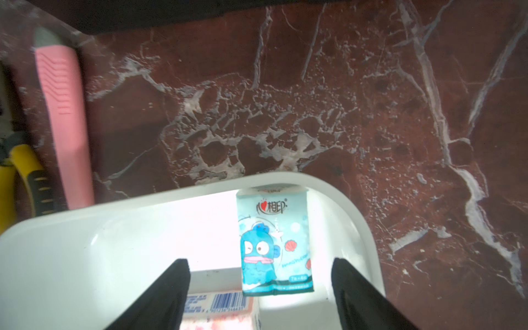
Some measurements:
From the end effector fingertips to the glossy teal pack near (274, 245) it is 1.6 inches.
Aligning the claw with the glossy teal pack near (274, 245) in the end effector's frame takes 0.4 inches to the right and 0.9 inches down.
